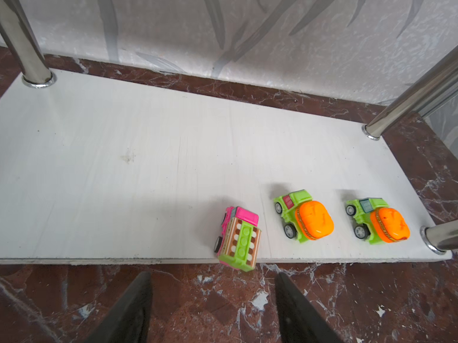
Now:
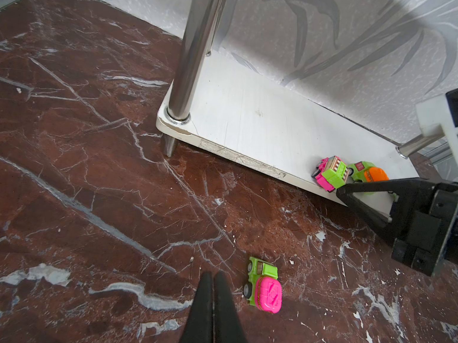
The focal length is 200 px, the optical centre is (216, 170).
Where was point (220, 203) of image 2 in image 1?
[87, 313]
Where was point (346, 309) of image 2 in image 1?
out of view
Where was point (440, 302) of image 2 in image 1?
[445, 336]
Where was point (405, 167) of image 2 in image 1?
[375, 155]
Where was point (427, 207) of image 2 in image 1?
out of view
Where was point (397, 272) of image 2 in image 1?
[381, 312]
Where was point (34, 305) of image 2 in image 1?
out of view
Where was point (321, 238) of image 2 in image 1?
[261, 305]
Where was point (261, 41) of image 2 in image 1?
[165, 28]
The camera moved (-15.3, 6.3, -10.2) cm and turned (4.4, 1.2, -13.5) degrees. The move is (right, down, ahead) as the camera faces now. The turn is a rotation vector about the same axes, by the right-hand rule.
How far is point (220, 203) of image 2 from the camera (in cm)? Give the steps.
Match in image 1: (87, 313)
Lens distortion: small, but non-square pixels can throw off triangulation
Depth ≈ 27.3 cm
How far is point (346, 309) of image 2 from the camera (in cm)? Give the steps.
Match in image 1: out of view, so can't triangulate
Depth ≈ 26.4 cm
